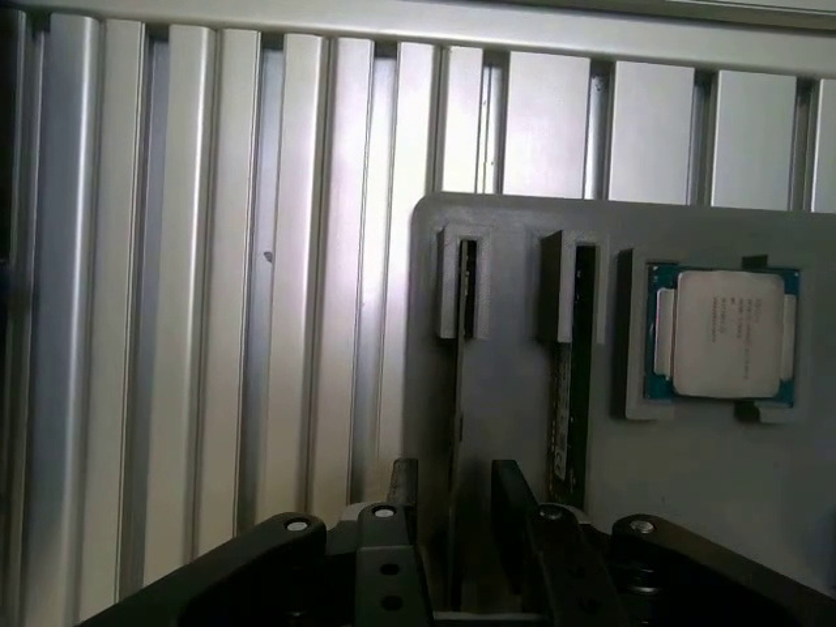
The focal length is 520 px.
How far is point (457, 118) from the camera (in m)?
0.187
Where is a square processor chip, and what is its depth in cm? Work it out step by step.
Pixel: (725, 332)
Opposite edges: (646, 330), (792, 337)
Size in the image = √((792 − 646)² + (337 − 330)²) = 146 px
Actual size ≈ 5.1 cm
Distance = focal length × actual size / size in the image = 520 × 5.1 / 146 = 18.2 cm
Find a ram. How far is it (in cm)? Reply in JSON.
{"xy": [457, 378], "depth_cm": 16.6}
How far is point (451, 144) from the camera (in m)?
0.187
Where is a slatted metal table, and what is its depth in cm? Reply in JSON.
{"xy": [196, 327], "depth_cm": 18.5}
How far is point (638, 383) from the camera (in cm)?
17.3
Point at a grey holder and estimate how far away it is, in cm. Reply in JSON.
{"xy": [732, 498], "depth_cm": 18.5}
